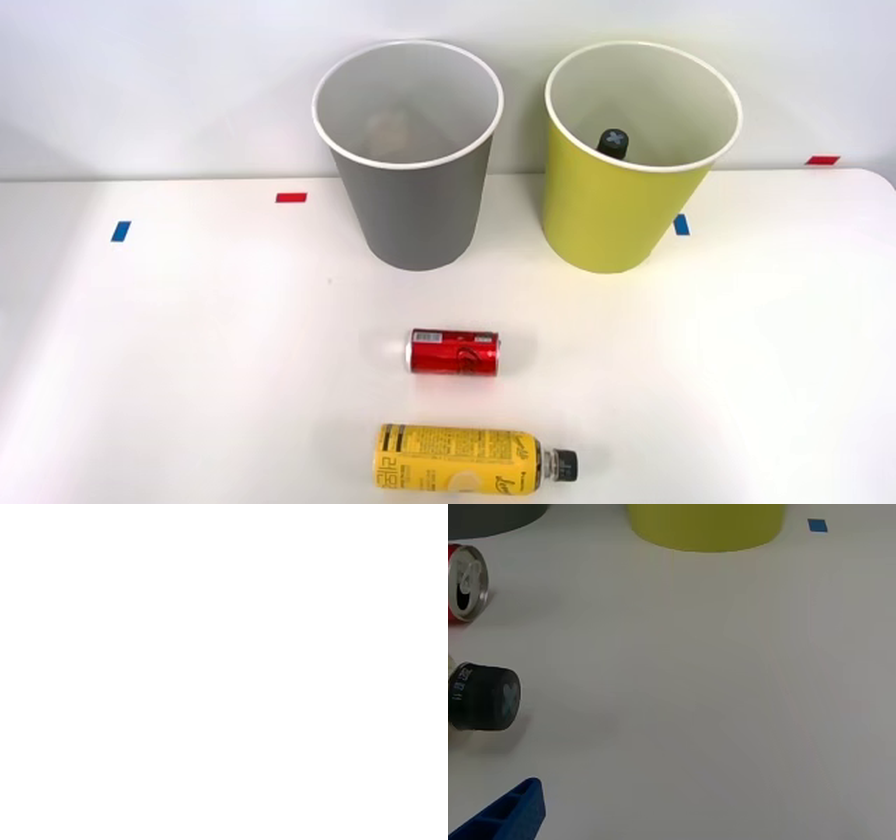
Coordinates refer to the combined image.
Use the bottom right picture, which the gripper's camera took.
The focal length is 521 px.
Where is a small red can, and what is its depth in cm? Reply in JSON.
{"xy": [451, 582], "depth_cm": 33.6}
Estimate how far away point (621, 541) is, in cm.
49.3
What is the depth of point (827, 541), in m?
0.52
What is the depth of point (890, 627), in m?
0.38
